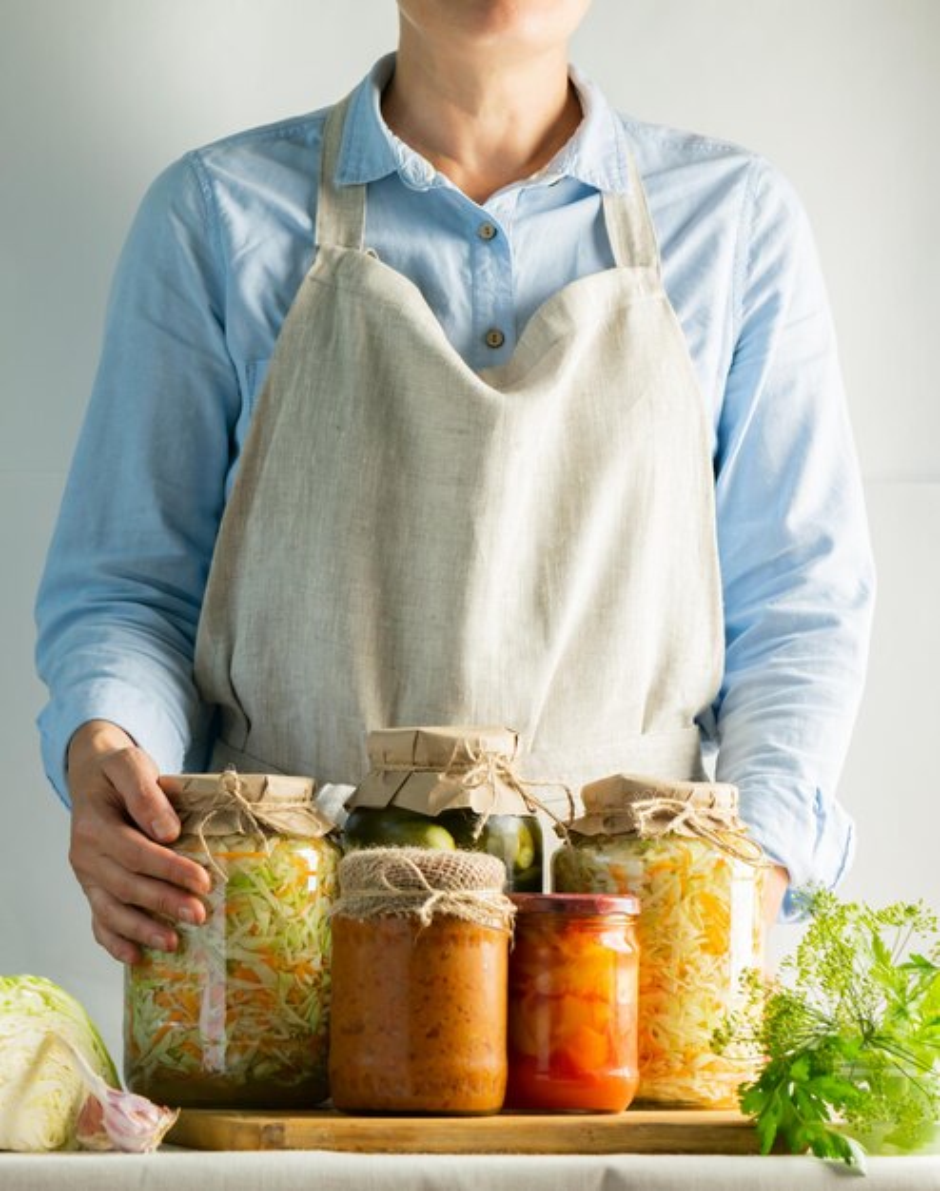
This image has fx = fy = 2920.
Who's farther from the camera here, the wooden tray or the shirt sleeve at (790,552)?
Given the wooden tray and the shirt sleeve at (790,552), the farther one from the lens is the shirt sleeve.
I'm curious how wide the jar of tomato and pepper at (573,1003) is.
To fit around the jar of tomato and pepper at (573,1003), the fingers should spread 0.07 m.
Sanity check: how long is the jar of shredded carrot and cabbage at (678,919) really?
At its longest, the jar of shredded carrot and cabbage at (678,919) measures roughly 0.19 m.
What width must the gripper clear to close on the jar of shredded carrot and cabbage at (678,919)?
The width of the jar of shredded carrot and cabbage at (678,919) is 0.12 m.
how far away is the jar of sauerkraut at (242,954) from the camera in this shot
The distance from the camera to the jar of sauerkraut at (242,954) is 1.62 m.
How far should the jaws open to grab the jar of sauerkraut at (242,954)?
The physical width of the jar of sauerkraut at (242,954) comes out to 0.10 m.
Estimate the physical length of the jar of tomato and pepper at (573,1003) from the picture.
The longest measurement of the jar of tomato and pepper at (573,1003) is around 0.12 m.
